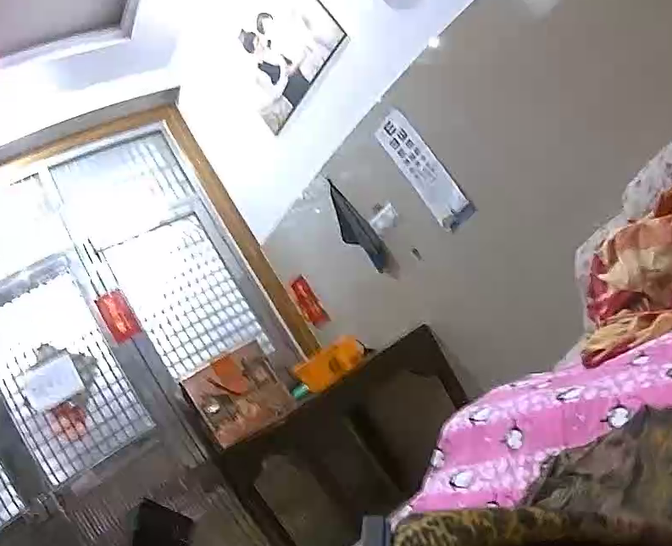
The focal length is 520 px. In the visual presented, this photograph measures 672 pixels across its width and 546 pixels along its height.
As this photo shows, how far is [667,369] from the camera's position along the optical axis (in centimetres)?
58.1

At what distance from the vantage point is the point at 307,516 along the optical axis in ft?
7.256

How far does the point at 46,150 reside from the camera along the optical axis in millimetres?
2616

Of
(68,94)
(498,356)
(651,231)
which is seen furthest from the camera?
(68,94)

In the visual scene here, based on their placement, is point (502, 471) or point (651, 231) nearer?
point (502, 471)

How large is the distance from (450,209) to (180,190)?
167.6cm

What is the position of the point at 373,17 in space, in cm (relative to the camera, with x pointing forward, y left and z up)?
(194.7, -12.1, 106.0)

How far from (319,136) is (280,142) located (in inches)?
11.35

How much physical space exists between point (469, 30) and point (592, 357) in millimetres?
1322

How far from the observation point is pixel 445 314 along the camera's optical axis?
2155mm

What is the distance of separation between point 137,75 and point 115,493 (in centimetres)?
236.4

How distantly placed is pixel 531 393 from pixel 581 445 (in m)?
0.178

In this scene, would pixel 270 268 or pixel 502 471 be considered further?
pixel 270 268

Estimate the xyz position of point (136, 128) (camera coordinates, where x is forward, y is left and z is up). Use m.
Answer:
(2.928, 1.201, 0.925)

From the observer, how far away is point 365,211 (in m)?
2.301

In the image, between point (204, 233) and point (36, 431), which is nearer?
point (36, 431)

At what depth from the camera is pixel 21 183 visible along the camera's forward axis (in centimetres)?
248.7

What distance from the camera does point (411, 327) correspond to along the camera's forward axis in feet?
7.605

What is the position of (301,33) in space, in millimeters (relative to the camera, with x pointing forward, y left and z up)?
(2236, 181, 1124)

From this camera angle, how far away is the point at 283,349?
9.164ft

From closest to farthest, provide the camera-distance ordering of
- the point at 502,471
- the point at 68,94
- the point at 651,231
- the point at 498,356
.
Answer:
1. the point at 502,471
2. the point at 651,231
3. the point at 498,356
4. the point at 68,94

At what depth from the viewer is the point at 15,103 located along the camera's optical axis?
2413 millimetres

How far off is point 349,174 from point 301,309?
35.08 inches
